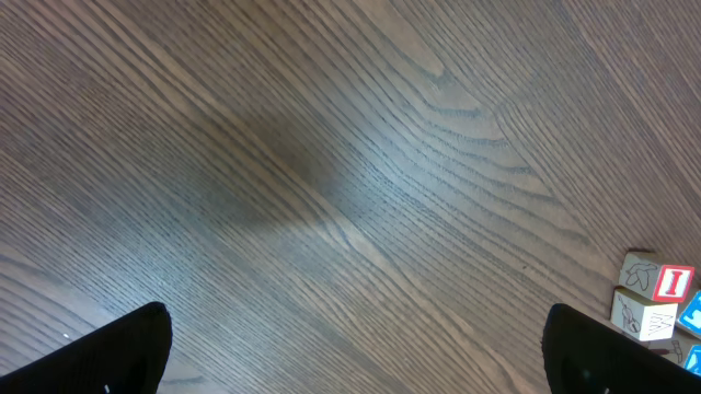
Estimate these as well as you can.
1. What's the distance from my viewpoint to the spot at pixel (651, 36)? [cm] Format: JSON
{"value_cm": 26.1}
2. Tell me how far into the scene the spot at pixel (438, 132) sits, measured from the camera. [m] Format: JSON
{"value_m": 0.253}
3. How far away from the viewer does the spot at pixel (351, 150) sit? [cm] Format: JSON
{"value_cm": 24.6}
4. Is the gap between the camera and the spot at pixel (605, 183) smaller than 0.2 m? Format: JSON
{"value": false}
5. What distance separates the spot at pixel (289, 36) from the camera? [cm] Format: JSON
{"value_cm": 22.6}
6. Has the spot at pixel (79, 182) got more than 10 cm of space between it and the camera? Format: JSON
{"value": true}
